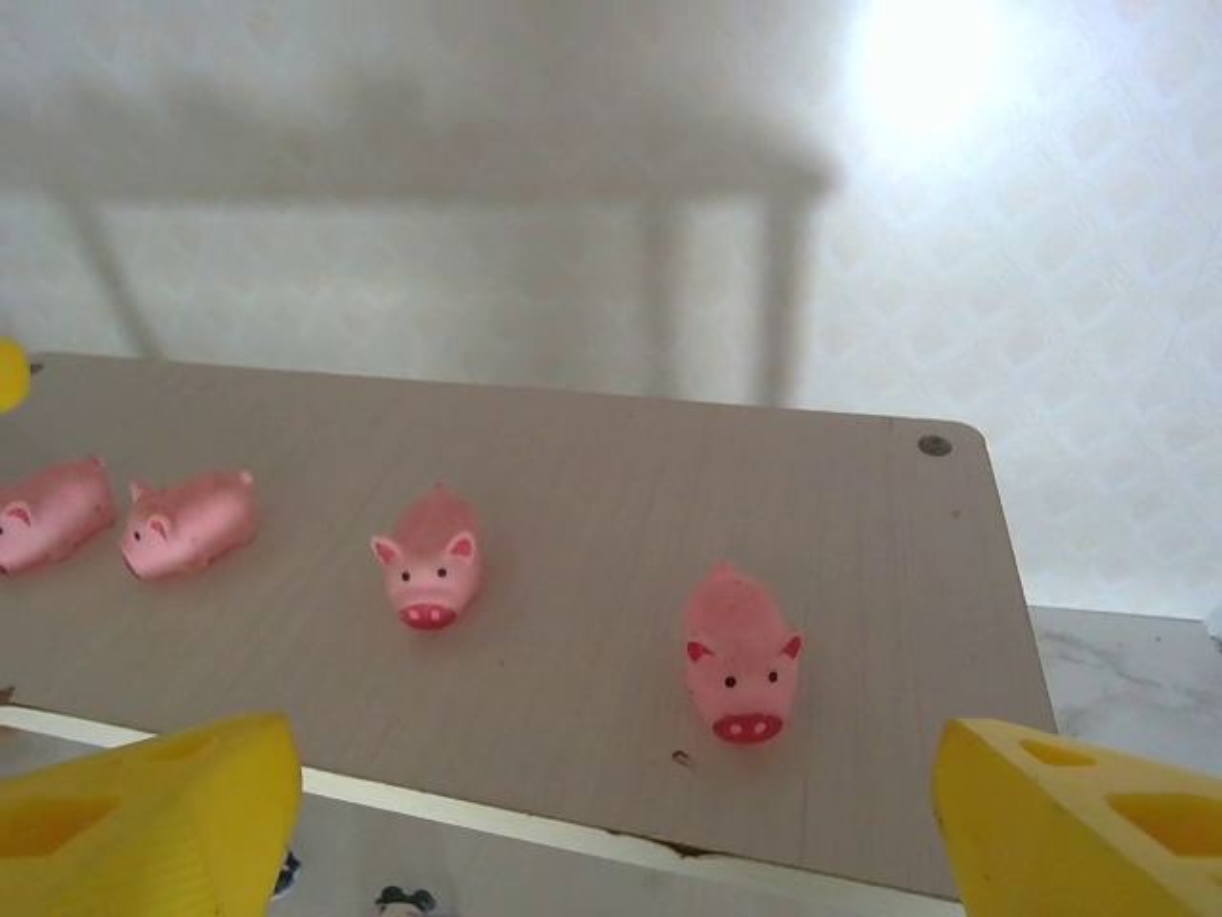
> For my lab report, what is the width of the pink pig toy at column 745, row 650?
The real width of the pink pig toy at column 745, row 650 is roughly 3.0 cm.
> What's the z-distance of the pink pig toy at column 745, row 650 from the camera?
The depth of the pink pig toy at column 745, row 650 is 19.6 cm.
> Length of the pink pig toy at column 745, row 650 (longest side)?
The true length of the pink pig toy at column 745, row 650, not its pixel size, is 4.6 cm.
